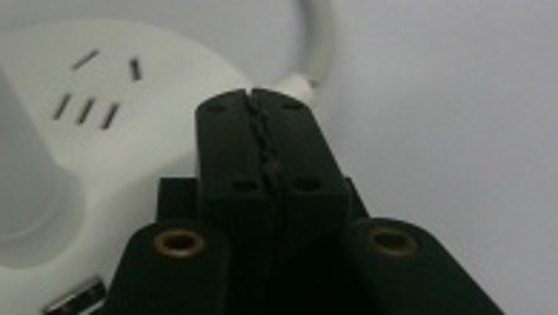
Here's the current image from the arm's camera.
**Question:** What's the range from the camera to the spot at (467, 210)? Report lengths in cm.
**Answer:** approximately 15.9 cm

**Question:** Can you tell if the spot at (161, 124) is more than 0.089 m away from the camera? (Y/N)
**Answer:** Y

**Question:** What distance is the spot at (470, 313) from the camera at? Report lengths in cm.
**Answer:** approximately 6.5 cm

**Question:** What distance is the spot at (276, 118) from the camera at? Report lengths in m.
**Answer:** approximately 0.099 m

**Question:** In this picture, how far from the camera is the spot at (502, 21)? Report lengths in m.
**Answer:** approximately 0.190 m

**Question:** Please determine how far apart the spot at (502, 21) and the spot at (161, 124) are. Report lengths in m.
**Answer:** approximately 0.109 m

